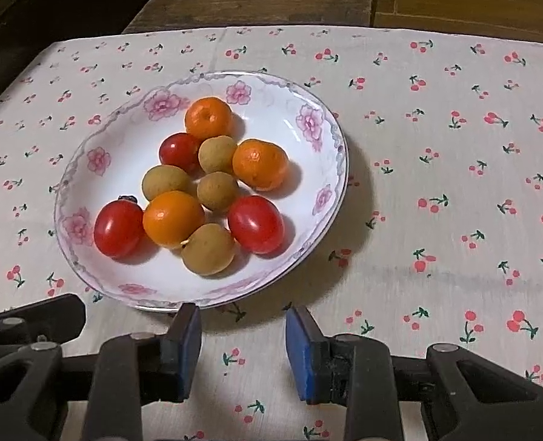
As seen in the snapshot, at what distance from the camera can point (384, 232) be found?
0.261m

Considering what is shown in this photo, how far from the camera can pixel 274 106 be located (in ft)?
1.004

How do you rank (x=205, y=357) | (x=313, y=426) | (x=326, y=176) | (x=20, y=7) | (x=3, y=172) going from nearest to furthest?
(x=313, y=426)
(x=205, y=357)
(x=326, y=176)
(x=3, y=172)
(x=20, y=7)

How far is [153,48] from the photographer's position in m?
0.413

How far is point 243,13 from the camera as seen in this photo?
444mm

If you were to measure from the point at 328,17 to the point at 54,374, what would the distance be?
424mm

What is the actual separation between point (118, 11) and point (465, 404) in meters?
0.709

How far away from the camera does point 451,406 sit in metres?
0.069

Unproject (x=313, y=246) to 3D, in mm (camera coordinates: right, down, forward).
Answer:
(21, 13, 224)

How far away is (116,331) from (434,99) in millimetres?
272

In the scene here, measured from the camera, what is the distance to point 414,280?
23.8 cm

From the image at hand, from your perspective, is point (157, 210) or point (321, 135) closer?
point (157, 210)

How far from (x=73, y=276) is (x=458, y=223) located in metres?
0.244

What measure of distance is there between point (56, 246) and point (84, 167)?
5.9 centimetres

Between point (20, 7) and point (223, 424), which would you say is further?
point (20, 7)

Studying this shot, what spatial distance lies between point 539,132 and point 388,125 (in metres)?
0.114

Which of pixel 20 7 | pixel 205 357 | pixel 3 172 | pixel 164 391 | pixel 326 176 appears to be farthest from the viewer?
pixel 20 7

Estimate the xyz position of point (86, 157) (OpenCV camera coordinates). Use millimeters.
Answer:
(-128, -44, 294)

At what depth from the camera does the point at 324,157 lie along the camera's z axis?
27.1 centimetres

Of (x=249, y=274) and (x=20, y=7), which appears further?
(x=20, y=7)

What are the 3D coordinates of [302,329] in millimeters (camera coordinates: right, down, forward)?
(8, 30, 120)

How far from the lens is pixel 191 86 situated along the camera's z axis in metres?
0.320

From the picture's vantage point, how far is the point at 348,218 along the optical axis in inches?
10.66
